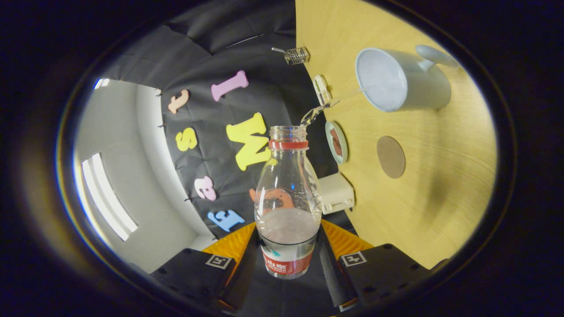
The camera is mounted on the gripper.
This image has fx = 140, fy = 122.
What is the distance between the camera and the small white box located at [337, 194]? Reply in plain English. It's about 21.7 inches away.
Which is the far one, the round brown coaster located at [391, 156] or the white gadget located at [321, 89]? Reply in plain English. The white gadget is further away.
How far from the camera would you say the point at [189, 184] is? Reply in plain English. Roughly 43.9 inches.
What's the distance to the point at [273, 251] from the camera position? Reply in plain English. About 4.1 inches.
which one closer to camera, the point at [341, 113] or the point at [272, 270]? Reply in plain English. That would be the point at [272, 270].
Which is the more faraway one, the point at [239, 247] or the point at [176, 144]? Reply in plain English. The point at [176, 144], it's more distant.
